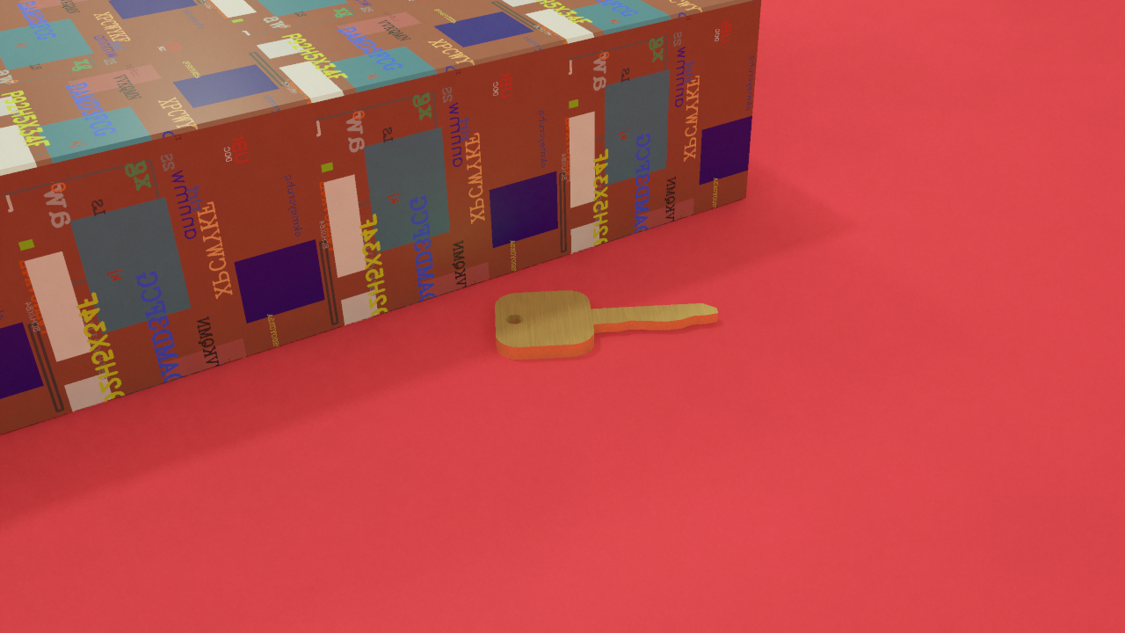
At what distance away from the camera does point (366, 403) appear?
0.252m

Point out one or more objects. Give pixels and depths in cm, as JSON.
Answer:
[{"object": "key", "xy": [577, 323], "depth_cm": 27.0}]

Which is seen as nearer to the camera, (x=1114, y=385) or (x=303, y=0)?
(x=1114, y=385)

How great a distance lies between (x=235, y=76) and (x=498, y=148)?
6.1cm

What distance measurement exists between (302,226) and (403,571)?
0.278 ft

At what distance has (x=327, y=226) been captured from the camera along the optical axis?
0.854ft

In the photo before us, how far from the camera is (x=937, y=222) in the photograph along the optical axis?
31.2 centimetres

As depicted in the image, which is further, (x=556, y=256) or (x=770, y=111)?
(x=770, y=111)

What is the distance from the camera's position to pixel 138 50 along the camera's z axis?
26.8 centimetres

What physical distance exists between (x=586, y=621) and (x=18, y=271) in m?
0.129

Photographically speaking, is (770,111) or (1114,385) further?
(770,111)

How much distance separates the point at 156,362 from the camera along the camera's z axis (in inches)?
10.04

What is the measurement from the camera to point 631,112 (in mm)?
289

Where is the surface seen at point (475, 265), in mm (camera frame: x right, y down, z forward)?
(-21, -13, 287)

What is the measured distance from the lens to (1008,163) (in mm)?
339

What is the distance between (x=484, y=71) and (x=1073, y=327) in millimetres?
147

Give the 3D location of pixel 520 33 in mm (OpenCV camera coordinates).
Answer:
(-10, -65, 273)

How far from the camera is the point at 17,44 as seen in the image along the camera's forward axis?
27.3cm
